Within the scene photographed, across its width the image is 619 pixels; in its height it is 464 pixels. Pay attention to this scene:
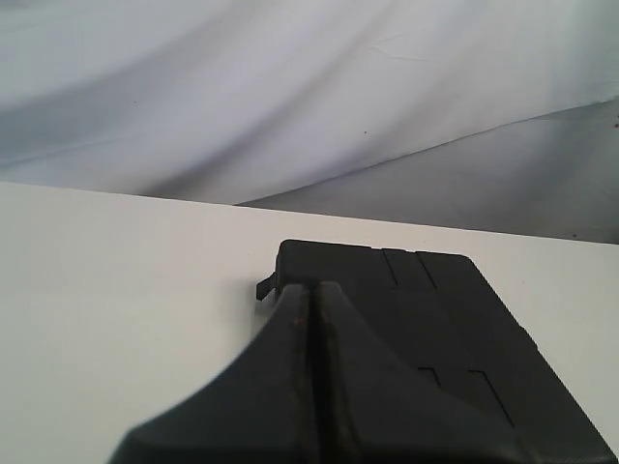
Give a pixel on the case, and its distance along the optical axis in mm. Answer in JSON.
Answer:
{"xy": [435, 329], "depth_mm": 398}

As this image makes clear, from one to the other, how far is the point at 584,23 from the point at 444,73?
259 millimetres

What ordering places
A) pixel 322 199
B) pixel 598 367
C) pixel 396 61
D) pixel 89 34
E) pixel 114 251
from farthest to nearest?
pixel 322 199
pixel 396 61
pixel 89 34
pixel 114 251
pixel 598 367

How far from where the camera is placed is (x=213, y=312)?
478 millimetres

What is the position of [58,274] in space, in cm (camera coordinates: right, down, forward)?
(-26.2, 6.7, 50.5)

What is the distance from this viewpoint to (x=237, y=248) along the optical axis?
23.81 inches

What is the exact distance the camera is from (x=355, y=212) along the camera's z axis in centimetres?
103.4

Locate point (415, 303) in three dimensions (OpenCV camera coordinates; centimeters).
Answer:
(9.7, 8.3, 43.0)

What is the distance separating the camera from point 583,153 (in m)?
1.02

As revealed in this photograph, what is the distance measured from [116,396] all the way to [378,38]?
0.70m

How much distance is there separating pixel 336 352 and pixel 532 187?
1.08 metres

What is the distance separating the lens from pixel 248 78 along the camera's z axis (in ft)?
2.71

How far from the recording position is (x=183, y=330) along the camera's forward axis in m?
0.45

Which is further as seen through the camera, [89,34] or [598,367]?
[89,34]

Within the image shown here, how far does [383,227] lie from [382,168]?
0.28 meters

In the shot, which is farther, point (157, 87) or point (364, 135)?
point (364, 135)

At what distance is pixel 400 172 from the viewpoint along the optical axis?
990 millimetres

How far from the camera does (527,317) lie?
55.4 cm
